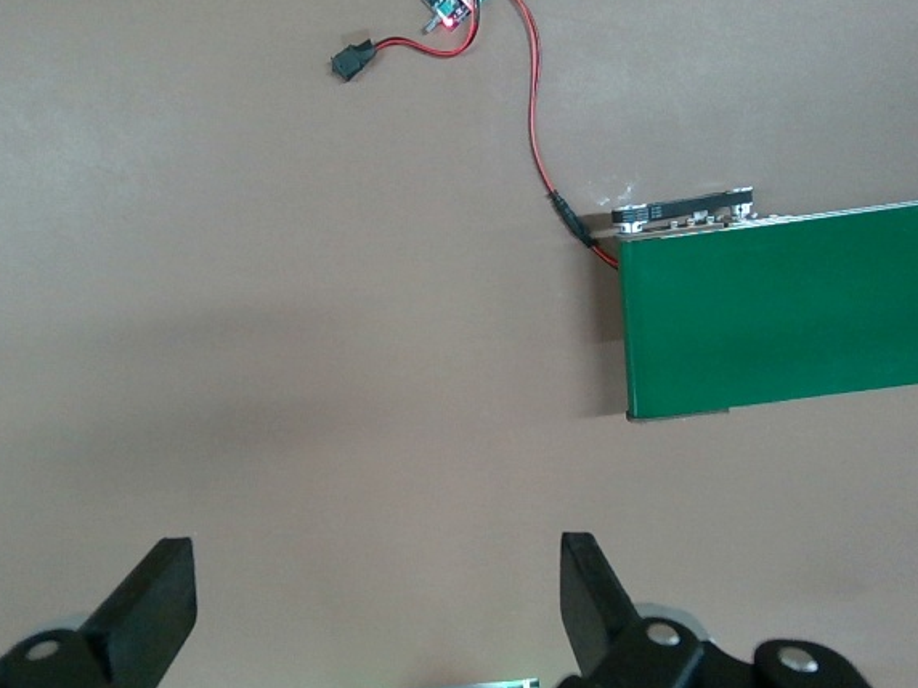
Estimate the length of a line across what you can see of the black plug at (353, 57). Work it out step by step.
Actual span ≈ 3.8 cm
Endpoints: (336, 73), (371, 43)
Apparent span = √((371 - 336)² + (73 - 43)²) = 46 px
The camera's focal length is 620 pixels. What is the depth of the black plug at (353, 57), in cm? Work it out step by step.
Distance = focal length × actual span / apparent span = 620 × 3.8 / 46 = 51.2 cm
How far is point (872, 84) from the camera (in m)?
0.523
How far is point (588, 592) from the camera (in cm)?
12.3
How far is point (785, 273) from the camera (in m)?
0.488
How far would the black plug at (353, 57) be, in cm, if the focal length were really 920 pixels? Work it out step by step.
Distance = focal length × actual span / apparent span = 920 × 3.8 / 46 = 76.0 cm
